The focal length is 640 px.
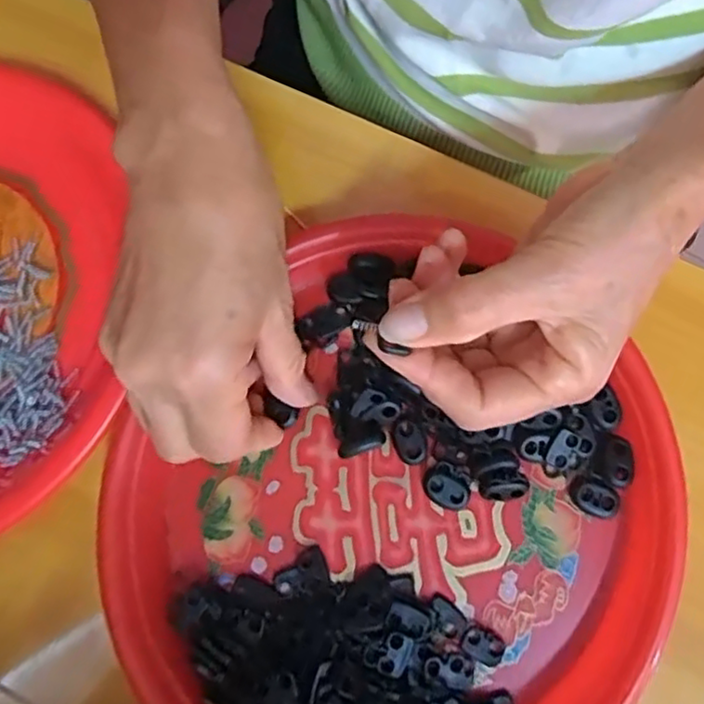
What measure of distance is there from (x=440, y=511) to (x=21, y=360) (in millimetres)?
208

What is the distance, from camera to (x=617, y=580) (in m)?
0.285

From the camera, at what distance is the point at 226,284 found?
235 millimetres

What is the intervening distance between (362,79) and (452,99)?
8.8 centimetres

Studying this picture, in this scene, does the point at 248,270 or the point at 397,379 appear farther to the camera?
the point at 397,379

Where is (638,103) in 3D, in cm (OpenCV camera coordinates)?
(15.0, -12.9, 29.7)

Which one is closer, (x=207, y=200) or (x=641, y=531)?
(x=207, y=200)

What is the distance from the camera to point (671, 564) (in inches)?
10.42

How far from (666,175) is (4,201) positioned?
31.6 cm

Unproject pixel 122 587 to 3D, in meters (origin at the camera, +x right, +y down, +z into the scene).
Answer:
(-0.088, 0.090, 0.299)

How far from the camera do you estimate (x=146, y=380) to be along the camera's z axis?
0.236 metres

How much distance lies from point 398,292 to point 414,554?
133 mm

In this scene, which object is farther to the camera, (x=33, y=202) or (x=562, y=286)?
(x=33, y=202)

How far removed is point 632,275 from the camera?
0.682 ft

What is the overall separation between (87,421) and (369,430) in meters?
0.122

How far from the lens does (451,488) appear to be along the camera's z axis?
0.298 m

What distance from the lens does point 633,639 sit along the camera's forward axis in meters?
0.269

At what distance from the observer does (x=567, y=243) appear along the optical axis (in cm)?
20.6

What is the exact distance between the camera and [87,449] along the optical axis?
0.310 metres

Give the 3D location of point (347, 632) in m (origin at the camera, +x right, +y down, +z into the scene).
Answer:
(0.002, 0.114, 0.297)

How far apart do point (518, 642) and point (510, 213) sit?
195 mm

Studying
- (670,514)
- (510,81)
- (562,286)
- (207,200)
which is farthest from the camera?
(510,81)

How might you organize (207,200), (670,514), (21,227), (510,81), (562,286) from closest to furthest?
1. (562,286)
2. (207,200)
3. (670,514)
4. (510,81)
5. (21,227)
